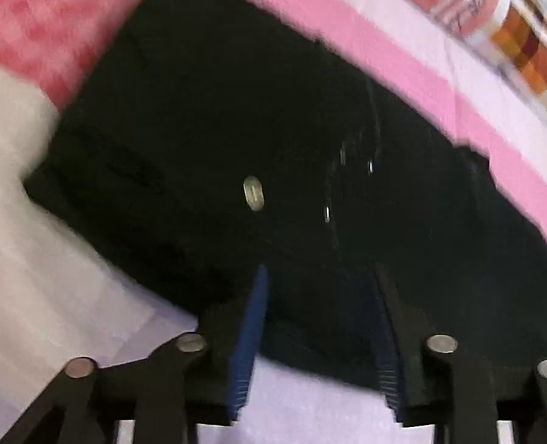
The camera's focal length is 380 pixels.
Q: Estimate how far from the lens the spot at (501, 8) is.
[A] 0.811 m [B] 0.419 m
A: [B] 0.419 m
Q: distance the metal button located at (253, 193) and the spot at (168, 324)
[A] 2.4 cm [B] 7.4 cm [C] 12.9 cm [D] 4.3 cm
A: [B] 7.4 cm
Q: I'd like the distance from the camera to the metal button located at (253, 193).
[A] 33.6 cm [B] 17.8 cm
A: [B] 17.8 cm
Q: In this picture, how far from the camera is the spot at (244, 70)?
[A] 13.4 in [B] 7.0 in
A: [B] 7.0 in
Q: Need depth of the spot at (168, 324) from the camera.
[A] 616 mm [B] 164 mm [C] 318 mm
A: [B] 164 mm
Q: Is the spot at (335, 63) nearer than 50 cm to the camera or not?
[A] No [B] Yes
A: [B] Yes
